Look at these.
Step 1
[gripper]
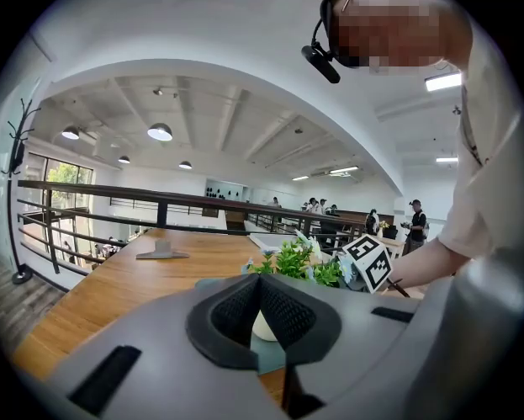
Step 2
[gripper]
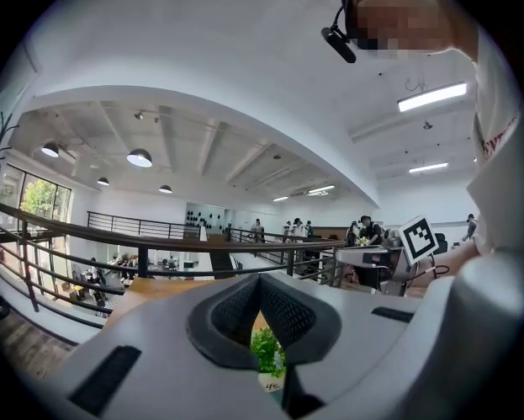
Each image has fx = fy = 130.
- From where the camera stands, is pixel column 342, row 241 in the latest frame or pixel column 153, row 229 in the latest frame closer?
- Pixel column 342, row 241 in the latest frame is closer to the camera.
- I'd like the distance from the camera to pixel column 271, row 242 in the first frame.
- Close to 0.75 m.
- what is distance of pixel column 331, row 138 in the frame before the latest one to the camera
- That's 3.46 m.
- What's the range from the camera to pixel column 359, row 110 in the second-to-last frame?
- Roughly 1.64 m.
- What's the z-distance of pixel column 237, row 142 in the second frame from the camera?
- Estimated at 3.79 m.
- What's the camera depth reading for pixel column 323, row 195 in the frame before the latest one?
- It's about 6.08 m away.
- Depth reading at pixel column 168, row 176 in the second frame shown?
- Approximately 4.95 m.
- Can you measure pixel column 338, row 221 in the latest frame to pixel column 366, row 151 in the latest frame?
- They're about 3.27 m apart.
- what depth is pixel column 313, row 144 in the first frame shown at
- Approximately 4.13 m.
